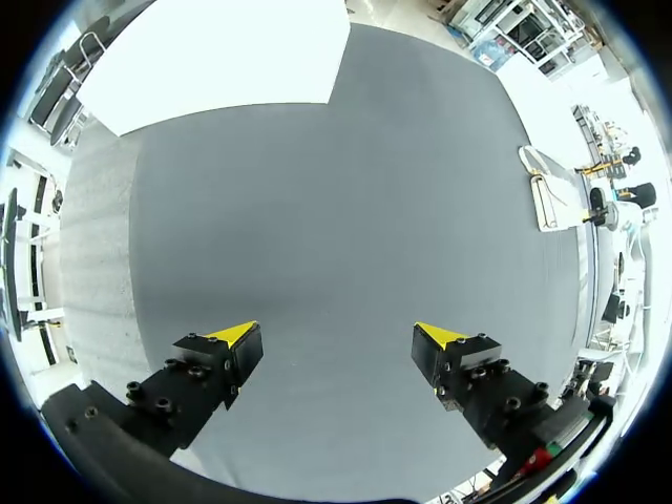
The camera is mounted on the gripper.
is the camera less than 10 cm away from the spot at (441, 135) No
